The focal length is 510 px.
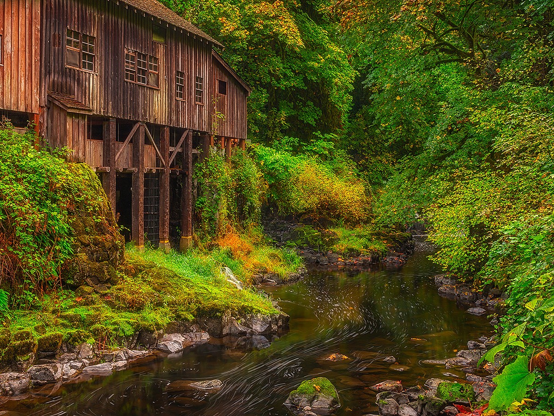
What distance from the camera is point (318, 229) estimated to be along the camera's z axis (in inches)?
1024

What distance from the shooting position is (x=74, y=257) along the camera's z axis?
38.6ft

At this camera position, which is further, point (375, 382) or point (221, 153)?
point (221, 153)

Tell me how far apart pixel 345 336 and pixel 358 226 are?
562 inches

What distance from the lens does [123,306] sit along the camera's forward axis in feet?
39.0

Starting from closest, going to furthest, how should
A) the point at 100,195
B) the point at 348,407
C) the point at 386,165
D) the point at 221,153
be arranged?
the point at 348,407 → the point at 100,195 → the point at 221,153 → the point at 386,165

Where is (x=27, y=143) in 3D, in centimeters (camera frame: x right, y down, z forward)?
(-596, -155, 1184)

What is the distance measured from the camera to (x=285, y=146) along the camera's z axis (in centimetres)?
2777

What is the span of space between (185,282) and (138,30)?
896cm

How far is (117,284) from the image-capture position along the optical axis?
12.6m

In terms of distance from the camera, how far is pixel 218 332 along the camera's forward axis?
1306cm

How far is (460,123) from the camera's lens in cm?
1500

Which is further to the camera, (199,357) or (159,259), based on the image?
(159,259)

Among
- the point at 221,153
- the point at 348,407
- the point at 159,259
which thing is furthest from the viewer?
the point at 221,153

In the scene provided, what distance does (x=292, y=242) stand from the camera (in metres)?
25.2

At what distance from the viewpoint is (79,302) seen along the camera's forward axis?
11.3 metres

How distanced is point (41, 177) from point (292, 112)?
20.2m

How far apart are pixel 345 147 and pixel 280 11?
10791 millimetres

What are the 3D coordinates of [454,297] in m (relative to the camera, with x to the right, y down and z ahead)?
(5.80, 2.91, 17.06)

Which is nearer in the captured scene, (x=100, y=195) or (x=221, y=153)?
(x=100, y=195)

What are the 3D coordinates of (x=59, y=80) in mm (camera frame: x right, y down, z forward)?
(-6182, -3610, 14077)

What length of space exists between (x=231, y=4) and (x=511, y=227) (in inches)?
816

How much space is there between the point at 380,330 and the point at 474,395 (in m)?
5.45
